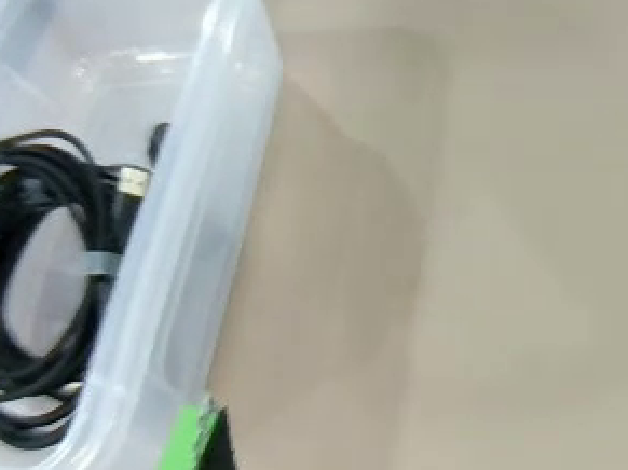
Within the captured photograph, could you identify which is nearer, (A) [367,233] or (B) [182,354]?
(B) [182,354]

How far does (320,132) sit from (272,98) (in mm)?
39

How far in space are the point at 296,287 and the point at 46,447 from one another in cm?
16.3

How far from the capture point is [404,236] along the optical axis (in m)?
0.430

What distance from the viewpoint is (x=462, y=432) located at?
37.0 centimetres

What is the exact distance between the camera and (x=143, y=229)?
0.342m

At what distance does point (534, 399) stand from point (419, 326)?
7.2 centimetres

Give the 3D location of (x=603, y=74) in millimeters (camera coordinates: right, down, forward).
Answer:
(170, -97, 436)

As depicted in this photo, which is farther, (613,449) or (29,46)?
(29,46)

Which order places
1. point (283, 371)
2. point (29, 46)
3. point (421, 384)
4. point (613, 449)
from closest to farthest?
point (613, 449) → point (421, 384) → point (283, 371) → point (29, 46)

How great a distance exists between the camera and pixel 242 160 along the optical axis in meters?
0.448

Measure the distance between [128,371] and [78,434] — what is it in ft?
0.115

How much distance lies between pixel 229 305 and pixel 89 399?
14.4 cm

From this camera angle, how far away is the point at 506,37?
0.471 metres

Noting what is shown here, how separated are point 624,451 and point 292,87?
306 millimetres

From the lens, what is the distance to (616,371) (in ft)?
1.174

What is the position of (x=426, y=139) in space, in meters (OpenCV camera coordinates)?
(0.065, -0.057, 0.454)

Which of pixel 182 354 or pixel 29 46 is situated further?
pixel 29 46

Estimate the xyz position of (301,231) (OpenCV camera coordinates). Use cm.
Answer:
(-0.8, -0.2, 45.3)

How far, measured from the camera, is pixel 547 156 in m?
0.424

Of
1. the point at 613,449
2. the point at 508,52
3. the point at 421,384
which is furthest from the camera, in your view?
the point at 508,52

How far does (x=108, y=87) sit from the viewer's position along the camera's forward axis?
1.810 ft

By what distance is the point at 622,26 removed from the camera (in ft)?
1.466
